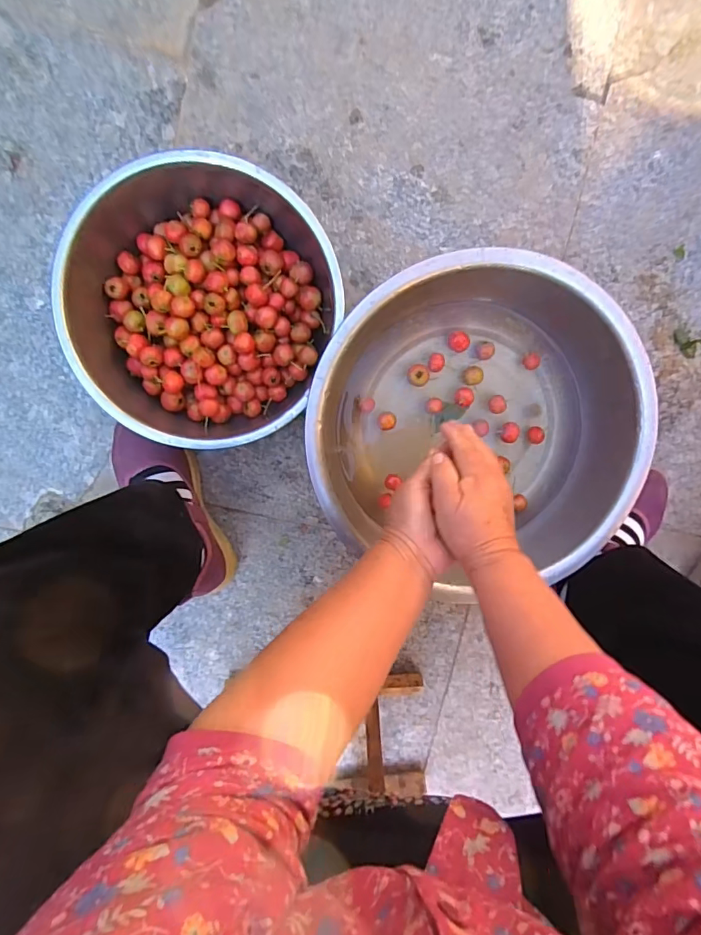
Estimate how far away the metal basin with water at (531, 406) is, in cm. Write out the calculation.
Edges: (305, 415), (659, 415)
True size ~ 42.6 cm
Size in pixels = 659 - 305 = 354 px
Focal length ~ 480 px
Depth = focal length * true size / size in pixels = 480 * 42.6 / 354 = 57.8 cm
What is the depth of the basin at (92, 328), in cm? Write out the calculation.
Edges: (197, 148), (197, 451)
True size ~ 34.6 cm
Size in pixels = 451 - 148 = 303 px
Depth = focal length * true size / size in pixels = 480 * 34.6 / 303 = 54.8 cm
